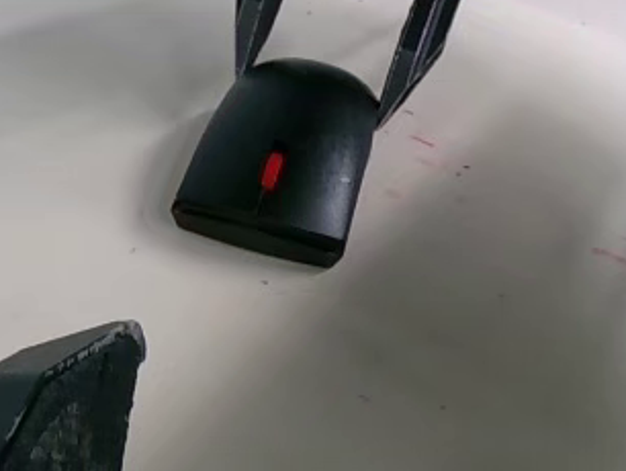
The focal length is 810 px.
<question>What's the distance from my viewpoint to the mouse at (285, 150)?</question>
<answer>28 centimetres</answer>
<question>Between pixel (250, 52) and the mouse at (285, 150), how far is it?</question>
<answer>7 centimetres</answer>
<question>Camera-to-pixel (250, 52) range?</question>
<answer>33 centimetres</answer>
<question>How far is pixel (520, 158) away from pixel (252, 359)?</question>
<answer>20 centimetres</answer>
<question>Which is further into the scene, pixel (250, 238) or pixel (500, 232)?</question>
<answer>pixel (500, 232)</answer>
<question>For this image, determine the depth of pixel (406, 216).</question>
<answer>30 centimetres</answer>
